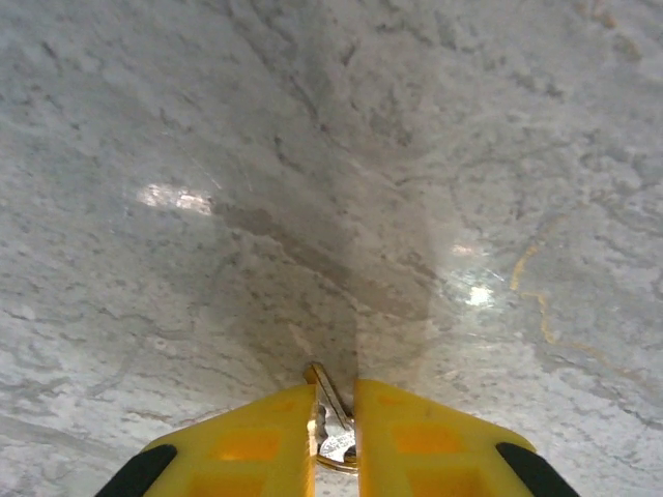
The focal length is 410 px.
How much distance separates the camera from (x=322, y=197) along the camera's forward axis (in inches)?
2.79

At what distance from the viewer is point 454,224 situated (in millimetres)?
73

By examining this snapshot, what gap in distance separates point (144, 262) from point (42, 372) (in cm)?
4.2

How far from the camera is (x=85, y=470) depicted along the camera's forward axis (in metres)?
0.109

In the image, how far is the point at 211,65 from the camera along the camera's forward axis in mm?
61

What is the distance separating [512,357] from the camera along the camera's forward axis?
89 millimetres

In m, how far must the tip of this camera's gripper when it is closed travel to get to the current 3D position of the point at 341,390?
0.003

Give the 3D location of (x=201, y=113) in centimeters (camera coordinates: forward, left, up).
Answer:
(6.4, 2.1, 2.2)

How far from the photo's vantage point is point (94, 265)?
0.078 meters

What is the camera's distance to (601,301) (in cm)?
8.1

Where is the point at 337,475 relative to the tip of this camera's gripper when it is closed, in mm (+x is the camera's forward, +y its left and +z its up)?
(16, 0, -26)

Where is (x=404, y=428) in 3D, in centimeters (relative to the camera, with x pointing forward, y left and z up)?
(7.1, -1.3, -3.2)

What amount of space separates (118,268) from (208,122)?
0.035 metres

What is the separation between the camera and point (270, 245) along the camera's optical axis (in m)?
0.076

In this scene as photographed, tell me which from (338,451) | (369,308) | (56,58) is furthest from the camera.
(338,451)

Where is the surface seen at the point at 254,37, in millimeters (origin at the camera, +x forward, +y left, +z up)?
(59, 12, 31)

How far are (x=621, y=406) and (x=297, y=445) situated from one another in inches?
3.19

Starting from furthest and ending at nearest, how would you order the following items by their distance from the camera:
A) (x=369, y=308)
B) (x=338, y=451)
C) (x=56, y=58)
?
(x=338, y=451)
(x=369, y=308)
(x=56, y=58)

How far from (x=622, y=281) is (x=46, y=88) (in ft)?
0.354

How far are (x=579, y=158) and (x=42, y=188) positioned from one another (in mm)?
93

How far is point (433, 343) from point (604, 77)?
0.057 meters

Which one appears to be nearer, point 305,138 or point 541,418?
point 305,138

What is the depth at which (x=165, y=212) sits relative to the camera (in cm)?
7.3

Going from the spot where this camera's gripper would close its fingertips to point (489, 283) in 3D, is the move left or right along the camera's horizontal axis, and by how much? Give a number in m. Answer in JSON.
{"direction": "right", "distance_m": 0.030}

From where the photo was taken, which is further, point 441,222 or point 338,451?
point 338,451

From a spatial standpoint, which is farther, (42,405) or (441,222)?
(42,405)

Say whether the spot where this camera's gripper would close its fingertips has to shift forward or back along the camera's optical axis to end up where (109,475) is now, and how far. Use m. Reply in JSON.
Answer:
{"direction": "forward", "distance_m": 0.017}
